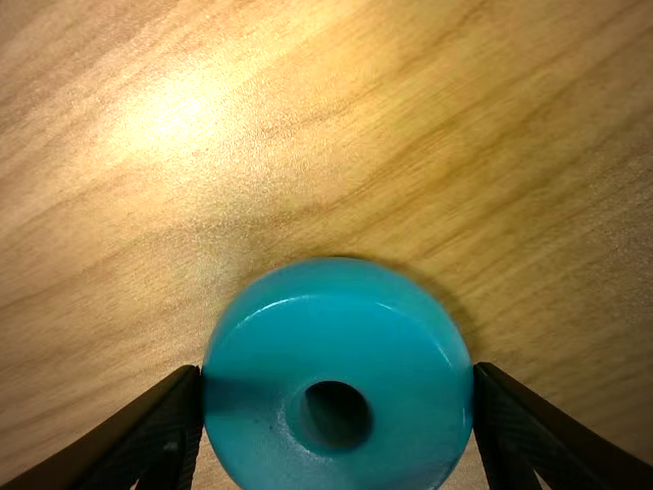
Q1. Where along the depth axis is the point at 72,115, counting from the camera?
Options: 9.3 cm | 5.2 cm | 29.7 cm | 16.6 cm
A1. 9.3 cm

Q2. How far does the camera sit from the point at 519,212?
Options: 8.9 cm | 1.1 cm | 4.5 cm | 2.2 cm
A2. 8.9 cm

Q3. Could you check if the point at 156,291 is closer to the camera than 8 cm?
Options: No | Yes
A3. No

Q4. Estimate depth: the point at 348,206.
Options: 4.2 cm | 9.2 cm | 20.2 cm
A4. 9.2 cm

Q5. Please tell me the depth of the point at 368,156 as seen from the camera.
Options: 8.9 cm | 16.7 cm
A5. 8.9 cm

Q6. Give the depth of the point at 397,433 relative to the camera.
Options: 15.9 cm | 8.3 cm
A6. 8.3 cm

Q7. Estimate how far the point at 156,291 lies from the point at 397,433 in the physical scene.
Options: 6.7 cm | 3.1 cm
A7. 6.7 cm

